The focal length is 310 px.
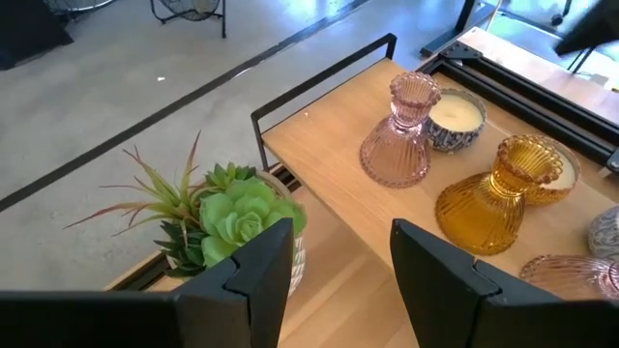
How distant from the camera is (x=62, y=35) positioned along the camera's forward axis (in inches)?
84.86

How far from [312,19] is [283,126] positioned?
7.269 ft

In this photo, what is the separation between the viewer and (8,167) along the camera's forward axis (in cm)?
160.1

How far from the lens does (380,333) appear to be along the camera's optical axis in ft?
1.195

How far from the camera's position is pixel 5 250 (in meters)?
1.352

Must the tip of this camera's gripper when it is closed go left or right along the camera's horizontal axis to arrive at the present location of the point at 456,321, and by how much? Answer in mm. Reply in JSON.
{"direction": "right", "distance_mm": 20}

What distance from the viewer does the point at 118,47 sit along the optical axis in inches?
84.83

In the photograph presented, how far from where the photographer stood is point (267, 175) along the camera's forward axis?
0.332 metres

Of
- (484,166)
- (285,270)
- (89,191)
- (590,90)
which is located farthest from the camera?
(89,191)

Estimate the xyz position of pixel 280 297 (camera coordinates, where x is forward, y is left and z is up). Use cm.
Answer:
(8.5, 0.8, -3.3)

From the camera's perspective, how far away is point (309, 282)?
0.397 meters

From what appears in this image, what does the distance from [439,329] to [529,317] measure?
30 millimetres

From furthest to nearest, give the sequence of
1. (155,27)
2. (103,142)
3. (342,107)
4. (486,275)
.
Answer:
(155,27) > (103,142) > (342,107) > (486,275)

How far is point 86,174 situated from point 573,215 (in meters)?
1.892

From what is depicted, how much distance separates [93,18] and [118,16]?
189 millimetres

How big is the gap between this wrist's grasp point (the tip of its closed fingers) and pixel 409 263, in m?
0.028

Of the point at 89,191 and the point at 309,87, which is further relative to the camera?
the point at 89,191

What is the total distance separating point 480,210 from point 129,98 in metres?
2.105

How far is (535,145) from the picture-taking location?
0.686 ft

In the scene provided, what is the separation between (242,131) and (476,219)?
5.135ft

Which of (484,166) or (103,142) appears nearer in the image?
(484,166)

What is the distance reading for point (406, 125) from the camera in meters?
0.258

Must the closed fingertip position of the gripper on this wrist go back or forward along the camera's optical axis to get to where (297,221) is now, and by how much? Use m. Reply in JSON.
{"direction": "forward", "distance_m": 0.171}

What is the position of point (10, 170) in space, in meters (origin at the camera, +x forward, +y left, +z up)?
(1.589, 1.550, 0.033)

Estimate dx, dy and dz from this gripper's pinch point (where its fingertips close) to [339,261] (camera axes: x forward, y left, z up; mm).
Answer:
(302, -26, -92)

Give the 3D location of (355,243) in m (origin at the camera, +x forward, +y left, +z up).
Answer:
(0.425, -0.059, -0.090)

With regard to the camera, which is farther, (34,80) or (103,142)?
(34,80)
